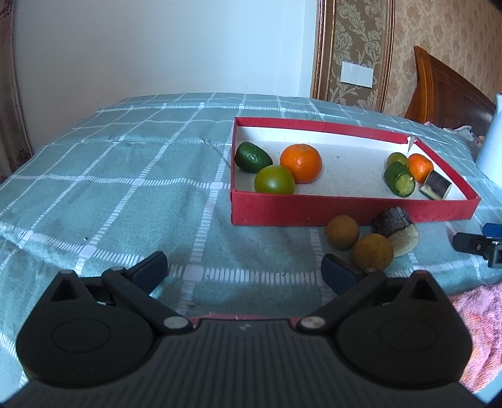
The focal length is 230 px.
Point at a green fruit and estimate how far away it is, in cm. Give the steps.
Location: (274, 179)
Opposite edges: (254, 179), (293, 179)
Span in the image = 293 - 254 = 39 px
Physical span ~ 3.4 cm
Depth = focal length * physical span / span in the image = 230 * 3.4 / 39 = 20.1 cm
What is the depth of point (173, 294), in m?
0.14
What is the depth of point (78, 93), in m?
0.68
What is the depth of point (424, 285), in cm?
7.2
